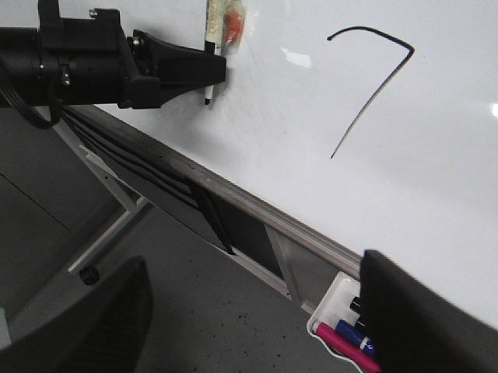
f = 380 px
side shift to align with the marker at 215,27:
28 mm to the left
the marker at 215,27 up/down offset (gripper frame):
77 mm up
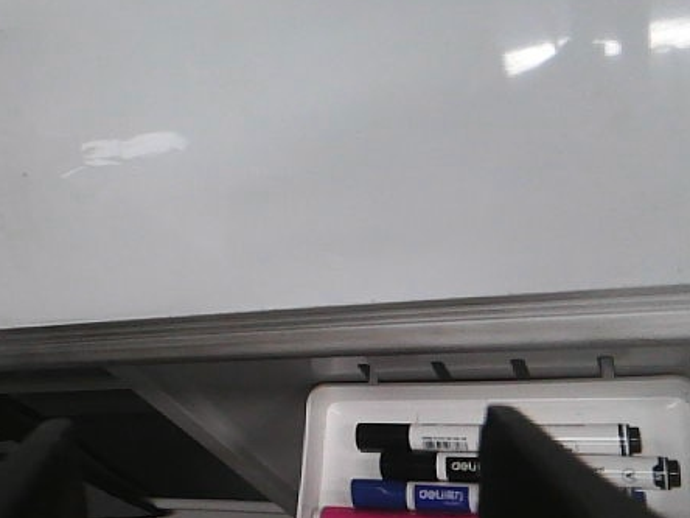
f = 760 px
side shift to align with the marker at 373,437:
58 mm to the right
